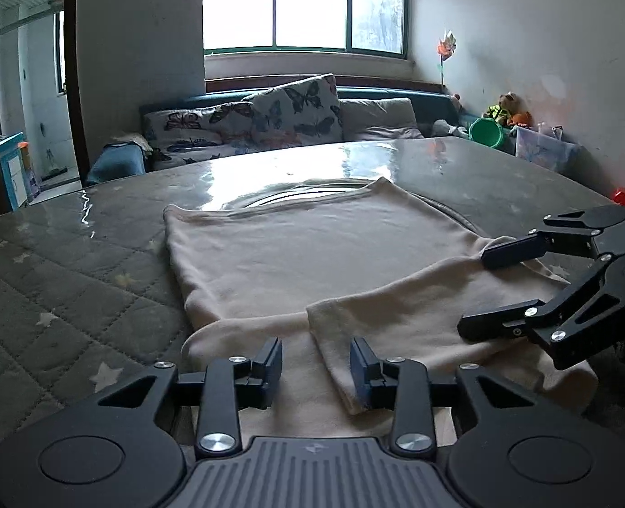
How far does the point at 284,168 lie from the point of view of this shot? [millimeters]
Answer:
The camera is 531 mm from the point at 284,168.
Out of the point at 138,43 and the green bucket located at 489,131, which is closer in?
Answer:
Going with the point at 138,43.
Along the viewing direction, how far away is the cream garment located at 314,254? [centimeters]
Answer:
Estimated at 29.9 cm.
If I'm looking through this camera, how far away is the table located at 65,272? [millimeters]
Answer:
Estimated at 274 mm.
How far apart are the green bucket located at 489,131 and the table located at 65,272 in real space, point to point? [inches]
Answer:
Straight line: 100.2 in.
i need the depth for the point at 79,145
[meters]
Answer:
1.616 m.
